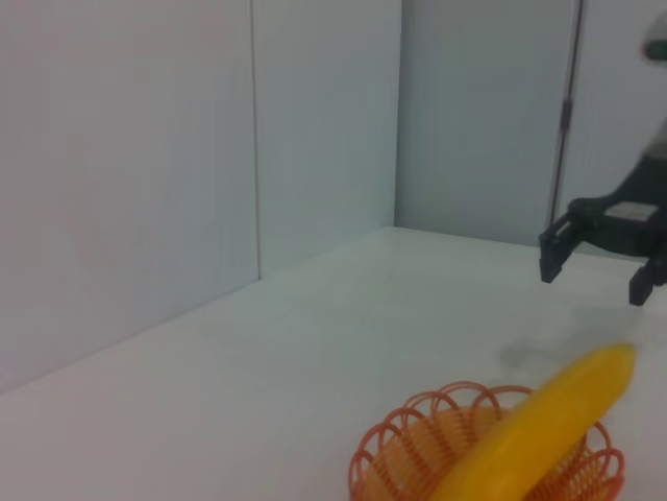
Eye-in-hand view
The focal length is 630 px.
I'd like the distance from the camera to the basket at pixel (417, 443).
40.3 centimeters
In this picture, how far from the camera is pixel (77, 77)?
54.4 centimeters
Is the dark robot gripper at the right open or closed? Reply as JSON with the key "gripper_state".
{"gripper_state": "open"}
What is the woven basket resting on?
The woven basket is resting on a white surface.
distance from camera to pixel (296, 272)?
86.5 centimeters
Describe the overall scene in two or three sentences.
A long yellow object, resembling a banana, rests with an orange-brown woven basket on a white surface. Plain pale panels enclose the area at the left and back. A dark robot gripper with two fingers reaches in from the right.
